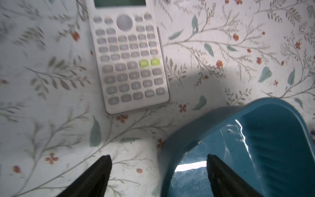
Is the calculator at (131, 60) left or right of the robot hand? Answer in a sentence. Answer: The side of the gripper that the calculator at (131, 60) is on is the left.
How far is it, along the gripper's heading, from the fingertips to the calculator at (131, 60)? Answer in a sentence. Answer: Along where the gripper points, the separation between its tips and the calculator at (131, 60) is 7.1 cm.
